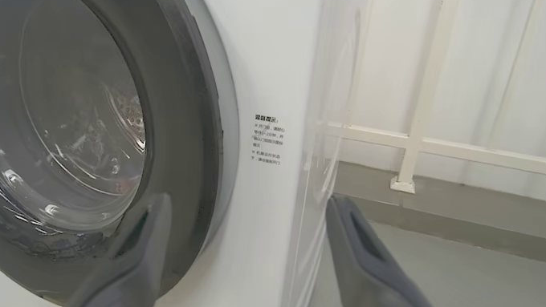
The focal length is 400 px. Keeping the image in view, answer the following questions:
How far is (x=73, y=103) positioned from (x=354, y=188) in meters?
0.867

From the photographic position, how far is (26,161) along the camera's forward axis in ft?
1.649

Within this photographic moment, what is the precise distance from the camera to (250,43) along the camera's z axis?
331 millimetres

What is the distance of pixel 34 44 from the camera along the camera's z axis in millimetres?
432

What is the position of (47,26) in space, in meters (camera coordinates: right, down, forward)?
(-0.244, -0.139, 0.403)

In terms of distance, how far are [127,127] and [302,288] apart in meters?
0.338

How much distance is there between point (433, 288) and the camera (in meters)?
0.918

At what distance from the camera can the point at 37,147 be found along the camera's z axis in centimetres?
50.5

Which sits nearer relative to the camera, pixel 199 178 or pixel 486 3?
pixel 199 178

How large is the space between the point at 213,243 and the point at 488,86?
93.5 cm

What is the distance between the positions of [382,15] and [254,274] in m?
0.842

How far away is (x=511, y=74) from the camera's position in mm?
1019

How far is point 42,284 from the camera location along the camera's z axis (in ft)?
1.515

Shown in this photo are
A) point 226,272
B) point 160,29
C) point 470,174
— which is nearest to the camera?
point 160,29

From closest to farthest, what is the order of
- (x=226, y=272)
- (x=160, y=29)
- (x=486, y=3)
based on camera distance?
(x=160, y=29)
(x=226, y=272)
(x=486, y=3)

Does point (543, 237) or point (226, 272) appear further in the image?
point (543, 237)

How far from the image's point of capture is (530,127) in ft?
3.535

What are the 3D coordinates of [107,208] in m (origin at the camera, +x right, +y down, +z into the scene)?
(-0.201, 0.067, 0.465)

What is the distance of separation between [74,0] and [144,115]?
0.133 m

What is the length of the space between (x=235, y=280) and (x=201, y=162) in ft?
0.508

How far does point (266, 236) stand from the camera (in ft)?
1.282

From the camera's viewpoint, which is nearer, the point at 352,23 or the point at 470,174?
the point at 352,23

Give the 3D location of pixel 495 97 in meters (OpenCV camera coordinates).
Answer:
(0.573, -0.146, 1.069)
